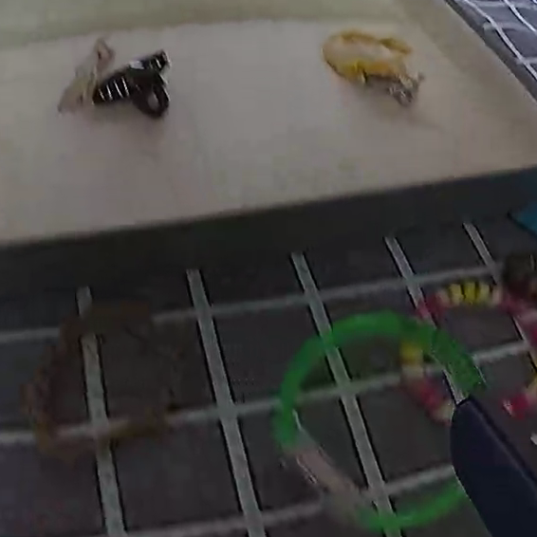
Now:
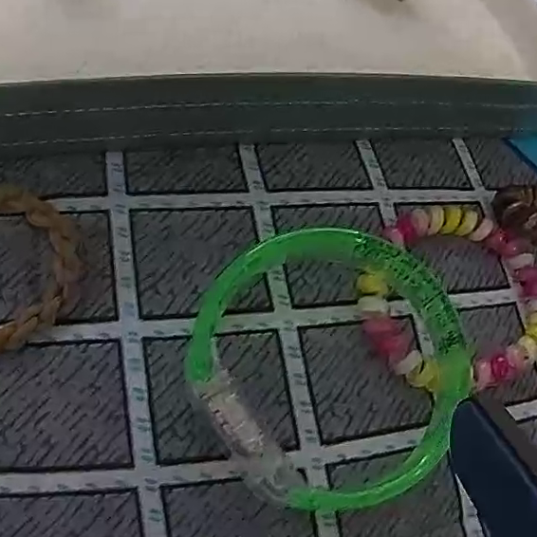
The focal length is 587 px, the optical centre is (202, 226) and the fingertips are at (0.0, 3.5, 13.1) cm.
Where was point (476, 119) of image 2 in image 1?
[481, 204]
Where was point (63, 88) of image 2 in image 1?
[152, 229]
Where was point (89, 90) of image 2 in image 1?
[173, 229]
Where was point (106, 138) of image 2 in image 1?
[184, 260]
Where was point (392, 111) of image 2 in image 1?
[411, 210]
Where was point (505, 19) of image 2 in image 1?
[497, 110]
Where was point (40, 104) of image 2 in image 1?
[134, 242]
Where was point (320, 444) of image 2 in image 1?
[383, 481]
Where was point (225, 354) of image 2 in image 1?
[304, 421]
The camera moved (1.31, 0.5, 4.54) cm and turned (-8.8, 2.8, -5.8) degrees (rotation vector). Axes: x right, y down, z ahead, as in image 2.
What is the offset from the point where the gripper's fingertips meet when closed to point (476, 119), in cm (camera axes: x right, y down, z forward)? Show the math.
In image 1: (481, 204)
Lens distortion: too large to triangulate
Estimated depth: about 19.7 cm
Right of the camera: about 10.1 cm
Down from the camera: about -4.0 cm
Offset = (right, down, depth) - fingertips = (10.1, -4.0, 19.7) - (0.0, 3.5, 13.1) = (10.1, -7.5, 6.6) cm
Between the fingers? no
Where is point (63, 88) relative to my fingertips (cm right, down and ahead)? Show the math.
In image 1: (152, 229)
Lens distortion: too large to triangulate
Estimated depth: about 14.9 cm
Right of the camera: about -3.7 cm
Down from the camera: about -3.6 cm
Offset = (right, down, depth) - fingertips = (-3.7, -3.6, 14.9) - (0.0, 3.5, 13.1) = (-3.7, -7.1, 1.8) cm
Between the fingers? no
